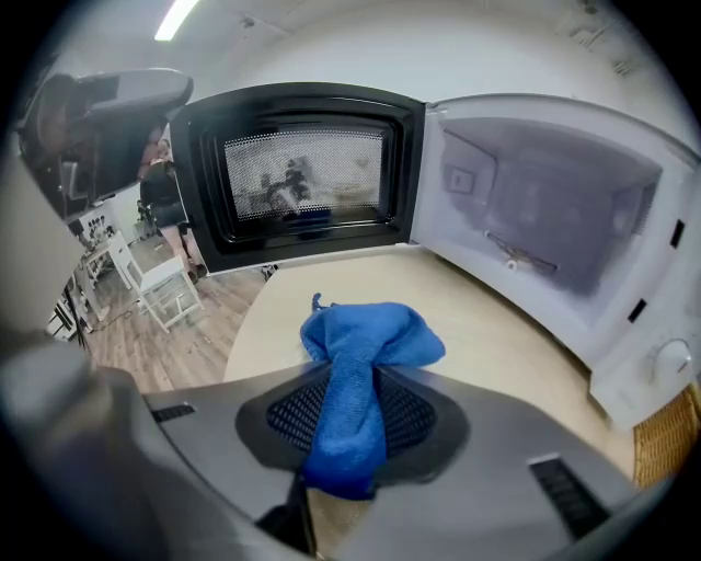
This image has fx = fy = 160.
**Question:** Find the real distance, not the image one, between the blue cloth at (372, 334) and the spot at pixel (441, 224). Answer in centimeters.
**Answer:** 27.5 cm

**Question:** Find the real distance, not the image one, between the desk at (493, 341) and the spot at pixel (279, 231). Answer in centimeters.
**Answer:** 30.1 cm

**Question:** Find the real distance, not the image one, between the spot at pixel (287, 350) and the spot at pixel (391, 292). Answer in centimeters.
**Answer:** 13.6 cm

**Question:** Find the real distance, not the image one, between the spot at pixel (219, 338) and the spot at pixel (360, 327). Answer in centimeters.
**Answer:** 145.9 cm

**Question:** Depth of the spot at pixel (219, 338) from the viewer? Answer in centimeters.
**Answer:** 104.0 cm

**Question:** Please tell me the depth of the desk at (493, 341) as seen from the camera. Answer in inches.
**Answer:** 5.4 in

